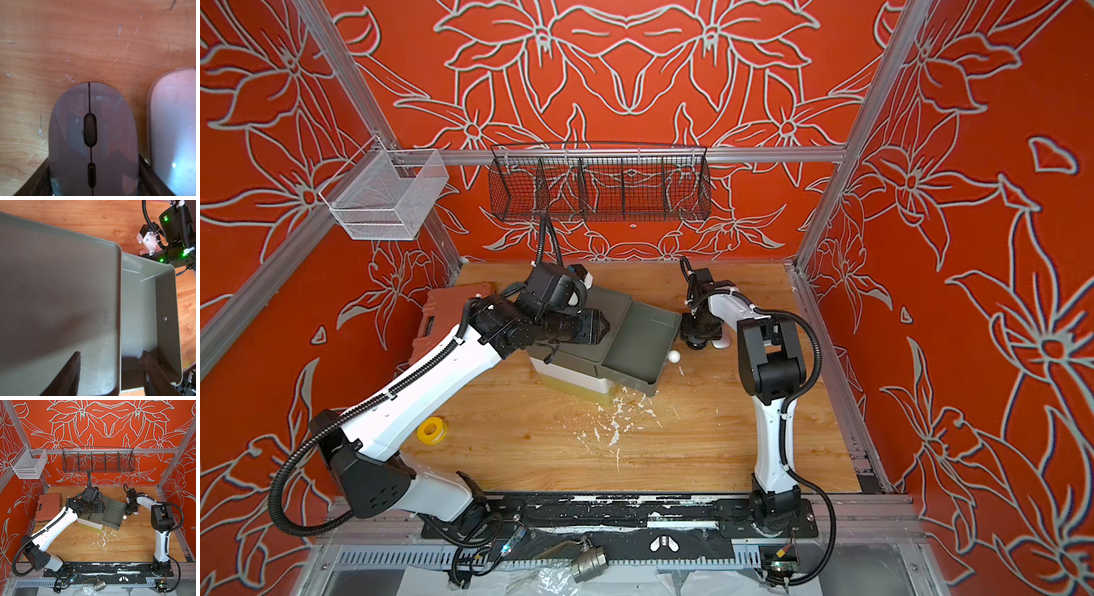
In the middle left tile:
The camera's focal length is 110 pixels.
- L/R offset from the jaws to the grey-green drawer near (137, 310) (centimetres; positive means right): +5.7
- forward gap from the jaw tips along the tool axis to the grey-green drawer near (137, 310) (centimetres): 13.1
